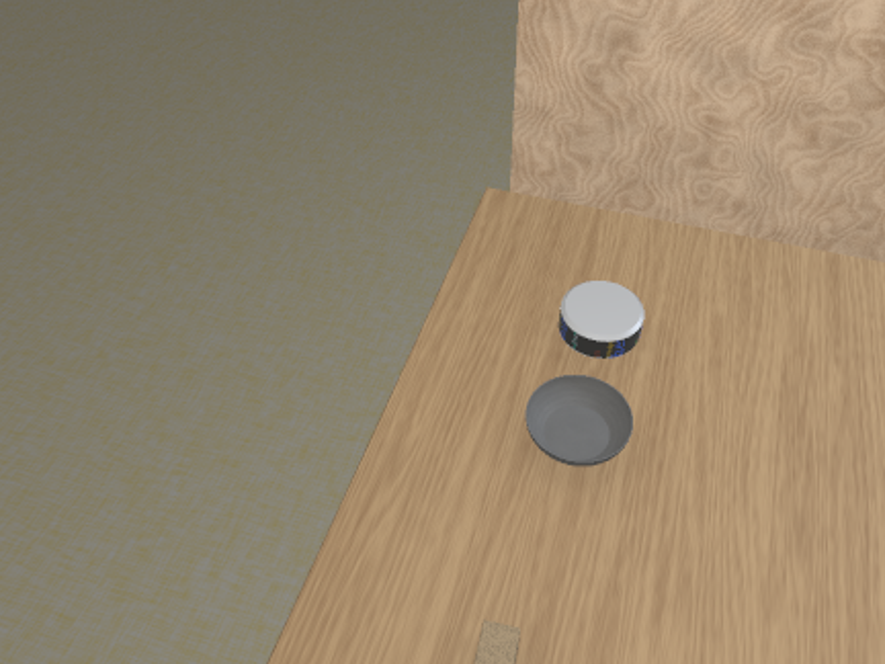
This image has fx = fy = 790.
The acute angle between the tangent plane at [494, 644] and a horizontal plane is 0°.
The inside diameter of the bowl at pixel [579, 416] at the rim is 9.6 cm.
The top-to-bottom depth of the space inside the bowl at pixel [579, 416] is 2.5 cm.
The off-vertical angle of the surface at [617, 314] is 90°.
